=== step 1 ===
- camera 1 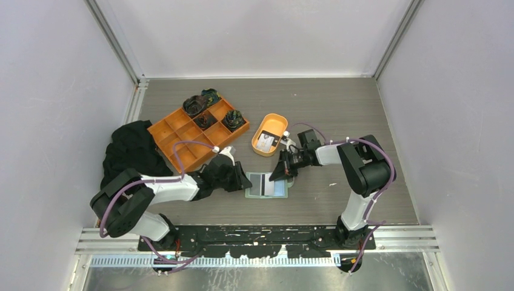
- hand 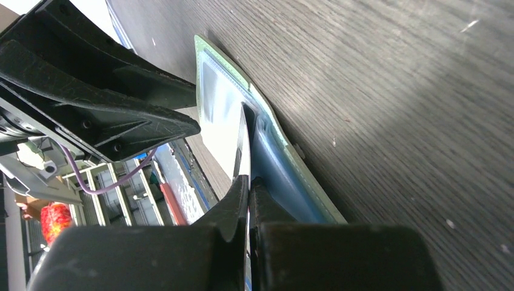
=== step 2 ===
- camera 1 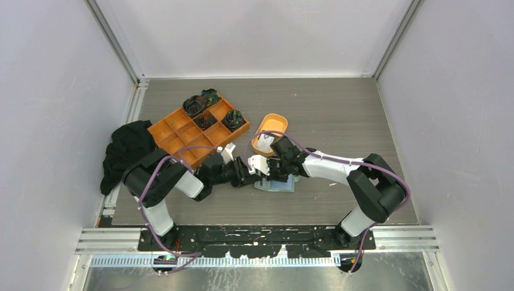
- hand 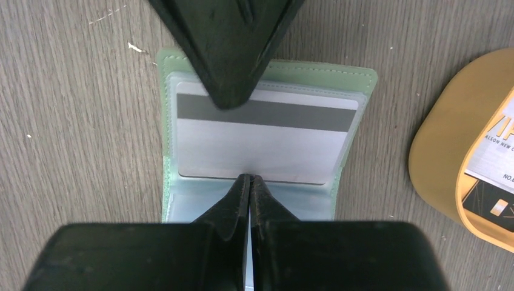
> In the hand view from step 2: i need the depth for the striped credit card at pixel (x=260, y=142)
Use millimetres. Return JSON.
{"value_mm": 143}
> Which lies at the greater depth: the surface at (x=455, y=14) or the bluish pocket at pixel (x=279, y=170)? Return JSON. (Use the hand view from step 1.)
{"value": "bluish pocket at pixel (x=279, y=170)"}
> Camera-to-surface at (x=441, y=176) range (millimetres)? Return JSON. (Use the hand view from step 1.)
{"value_mm": 70}
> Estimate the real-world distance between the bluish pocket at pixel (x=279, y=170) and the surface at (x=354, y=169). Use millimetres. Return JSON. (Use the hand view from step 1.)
{"value_mm": 36}
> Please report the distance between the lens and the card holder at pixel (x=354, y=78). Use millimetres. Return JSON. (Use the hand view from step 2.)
{"value_mm": 144}
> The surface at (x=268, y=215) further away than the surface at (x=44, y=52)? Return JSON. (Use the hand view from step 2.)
{"value": false}
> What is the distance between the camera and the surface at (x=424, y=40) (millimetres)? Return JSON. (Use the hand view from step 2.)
{"value_mm": 144}
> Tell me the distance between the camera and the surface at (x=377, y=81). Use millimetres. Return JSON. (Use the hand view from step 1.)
{"value_mm": 77}
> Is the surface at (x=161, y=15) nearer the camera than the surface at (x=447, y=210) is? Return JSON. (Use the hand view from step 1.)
{"value": false}
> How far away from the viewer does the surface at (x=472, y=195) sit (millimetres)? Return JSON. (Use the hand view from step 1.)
{"value_mm": 65}
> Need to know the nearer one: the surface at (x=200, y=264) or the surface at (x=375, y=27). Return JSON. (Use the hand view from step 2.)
{"value": "surface at (x=200, y=264)"}
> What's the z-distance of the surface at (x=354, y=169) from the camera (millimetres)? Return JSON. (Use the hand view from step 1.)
{"value_mm": 98}
